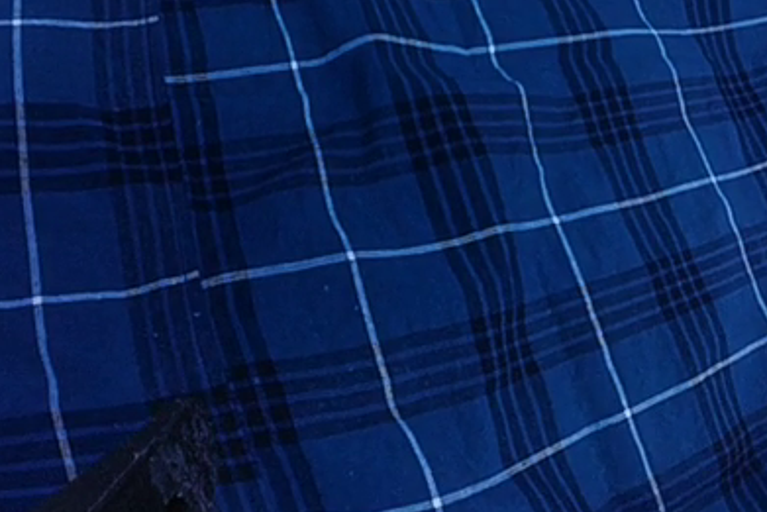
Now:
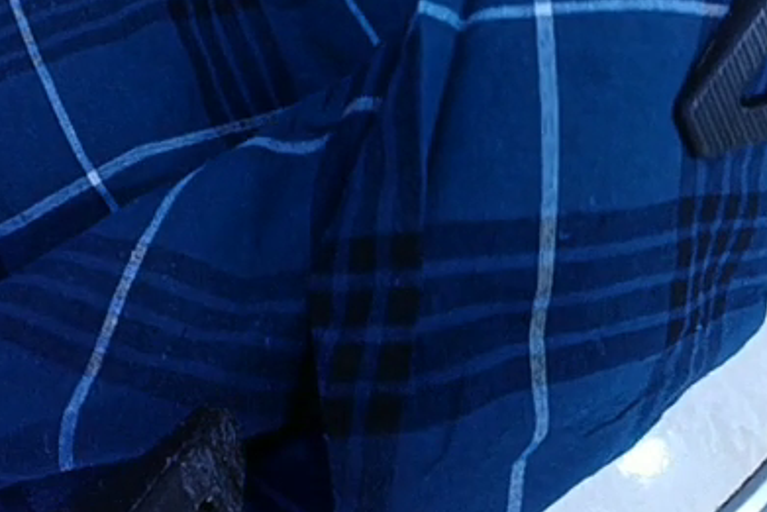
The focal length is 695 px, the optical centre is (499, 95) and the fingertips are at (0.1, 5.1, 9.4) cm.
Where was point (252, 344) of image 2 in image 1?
out of view
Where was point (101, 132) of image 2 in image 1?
[444, 473]
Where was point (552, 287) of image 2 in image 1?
out of view
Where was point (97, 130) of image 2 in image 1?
[441, 472]
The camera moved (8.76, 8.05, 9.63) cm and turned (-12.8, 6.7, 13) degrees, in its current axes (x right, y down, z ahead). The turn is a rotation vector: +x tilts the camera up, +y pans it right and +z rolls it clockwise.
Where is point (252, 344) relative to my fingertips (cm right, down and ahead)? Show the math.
Same point in image 1: out of view, so can't triangulate
Estimated depth ≈ 13.5 cm
Right of the camera ≈ -5.3 cm
Down from the camera ≈ 5.3 cm
From the fingertips = (right, down, depth) − fingertips = (-5.3, 5.3, 13.5) − (0.1, 5.1, 9.4) = (-5.4, 0.2, 4.1) cm
Is that point where the fingertips would close? no
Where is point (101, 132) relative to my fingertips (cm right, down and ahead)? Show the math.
Same point in image 1: (444, 473)
Lens distortion: too large to triangulate
Estimated depth ≈ 16.7 cm
Right of the camera ≈ -10.8 cm
Down from the camera ≈ 1.0 cm
From the fingertips = (right, down, depth) − fingertips = (-10.8, 1.0, 16.7) − (0.1, 5.1, 9.4) = (-10.9, -4.1, 7.3) cm
Is that point where the fingertips would close? no
